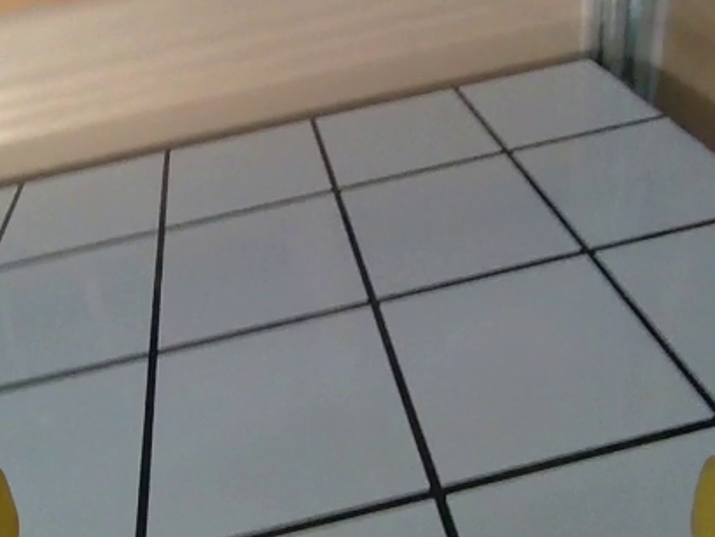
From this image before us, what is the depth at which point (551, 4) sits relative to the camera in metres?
0.490

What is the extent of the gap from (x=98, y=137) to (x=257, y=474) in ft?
1.051

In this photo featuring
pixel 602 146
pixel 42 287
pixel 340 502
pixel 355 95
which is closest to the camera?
pixel 340 502

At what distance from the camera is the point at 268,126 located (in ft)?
1.632

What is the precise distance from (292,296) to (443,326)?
72 millimetres

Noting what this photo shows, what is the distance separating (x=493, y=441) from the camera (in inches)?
9.57

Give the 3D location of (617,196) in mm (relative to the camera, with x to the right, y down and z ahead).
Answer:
(130, -36, 347)

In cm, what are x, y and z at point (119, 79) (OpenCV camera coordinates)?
(-16.2, -12.8, 45.9)

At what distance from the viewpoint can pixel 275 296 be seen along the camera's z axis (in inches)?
12.67

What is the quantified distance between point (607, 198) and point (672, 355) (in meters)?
0.109

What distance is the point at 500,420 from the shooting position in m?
0.250

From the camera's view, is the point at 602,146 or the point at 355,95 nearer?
the point at 602,146

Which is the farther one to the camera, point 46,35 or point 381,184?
point 46,35

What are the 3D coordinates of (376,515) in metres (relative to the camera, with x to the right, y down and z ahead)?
(0.006, 0.080, 0.227)

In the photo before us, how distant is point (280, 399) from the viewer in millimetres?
272

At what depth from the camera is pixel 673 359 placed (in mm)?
261

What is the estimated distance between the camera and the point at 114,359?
0.303 meters

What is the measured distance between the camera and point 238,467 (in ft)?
0.816

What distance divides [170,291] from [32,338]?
2.66 inches

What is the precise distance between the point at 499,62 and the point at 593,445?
0.341 meters

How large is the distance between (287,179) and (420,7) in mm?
168

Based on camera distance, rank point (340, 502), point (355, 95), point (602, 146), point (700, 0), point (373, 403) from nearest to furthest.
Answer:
point (340, 502)
point (373, 403)
point (602, 146)
point (700, 0)
point (355, 95)

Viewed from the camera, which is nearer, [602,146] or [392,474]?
[392,474]
